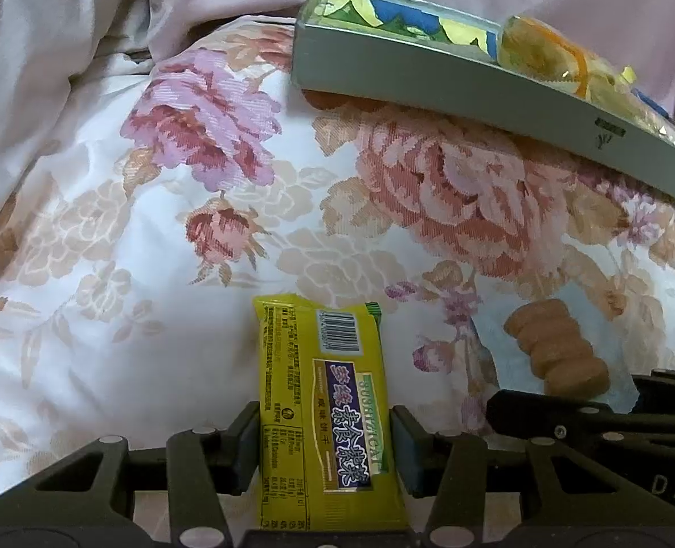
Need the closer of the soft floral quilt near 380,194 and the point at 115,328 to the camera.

The point at 115,328

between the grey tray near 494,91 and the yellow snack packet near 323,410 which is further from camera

The grey tray

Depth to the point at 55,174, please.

0.216m

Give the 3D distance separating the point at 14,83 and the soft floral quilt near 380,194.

0.222m

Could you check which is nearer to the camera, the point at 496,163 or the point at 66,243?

The point at 66,243

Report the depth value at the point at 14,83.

0.160m

